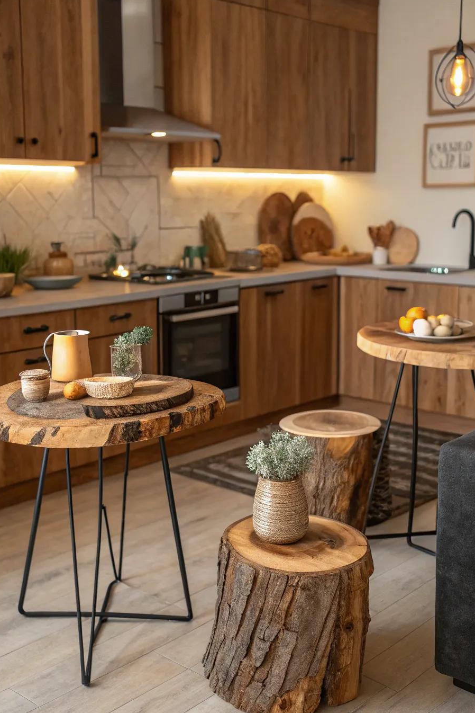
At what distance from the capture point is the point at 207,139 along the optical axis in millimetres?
4763

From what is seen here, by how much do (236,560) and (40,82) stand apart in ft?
8.71

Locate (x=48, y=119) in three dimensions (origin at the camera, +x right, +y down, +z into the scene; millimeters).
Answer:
(-894, -1122, 3997)

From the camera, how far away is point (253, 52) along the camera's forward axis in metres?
5.00

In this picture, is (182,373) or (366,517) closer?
(366,517)

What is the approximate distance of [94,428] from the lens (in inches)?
82.9

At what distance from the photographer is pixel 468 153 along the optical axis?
5395 mm

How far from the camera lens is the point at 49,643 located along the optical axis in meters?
2.65

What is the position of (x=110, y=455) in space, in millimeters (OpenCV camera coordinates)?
(-630, 491, 4211)

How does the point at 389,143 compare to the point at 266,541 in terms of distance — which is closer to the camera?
the point at 266,541

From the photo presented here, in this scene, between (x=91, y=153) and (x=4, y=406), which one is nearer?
(x=4, y=406)

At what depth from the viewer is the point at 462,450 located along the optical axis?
2.23 m

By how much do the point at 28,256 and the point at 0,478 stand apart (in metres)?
1.22

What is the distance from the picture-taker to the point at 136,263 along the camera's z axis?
4.98m

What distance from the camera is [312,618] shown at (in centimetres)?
217

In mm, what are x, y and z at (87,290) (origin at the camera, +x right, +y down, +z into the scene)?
(-746, -326, 4188)

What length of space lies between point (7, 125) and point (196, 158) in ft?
4.55

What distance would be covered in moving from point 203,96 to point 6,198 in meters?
1.30

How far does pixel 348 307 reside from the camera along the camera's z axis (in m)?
5.43

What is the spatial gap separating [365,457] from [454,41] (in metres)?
3.34

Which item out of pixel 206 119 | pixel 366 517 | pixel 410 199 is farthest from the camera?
pixel 410 199

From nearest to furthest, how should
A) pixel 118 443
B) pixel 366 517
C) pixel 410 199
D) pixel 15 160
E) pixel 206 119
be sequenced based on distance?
pixel 118 443 → pixel 366 517 → pixel 15 160 → pixel 206 119 → pixel 410 199

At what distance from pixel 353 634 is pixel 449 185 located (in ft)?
12.7
